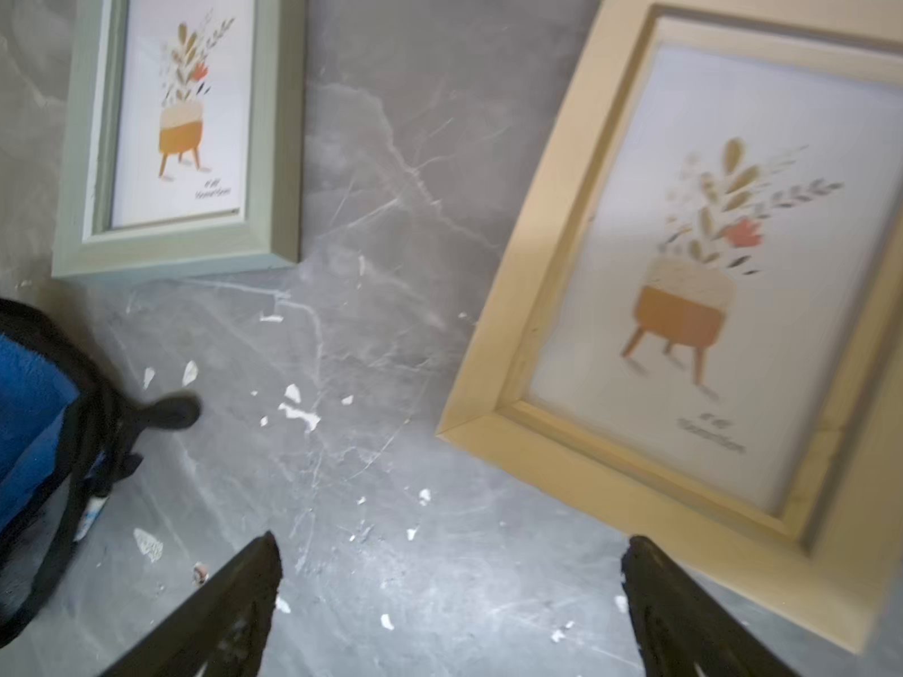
<question>lateral offset of the blue microfibre cloth @ [10, 424] from the gripper fingers? Answer in millimeters. A rough figure will do. Number only. Use signs: + is left.</question>
<answer>+235</answer>
<question>The blue microfibre cloth @ [10, 424] — how far ahead of the fingertips along the approach axis? Answer in millimeters. A rough figure will do. Number only.</question>
<answer>103</answer>
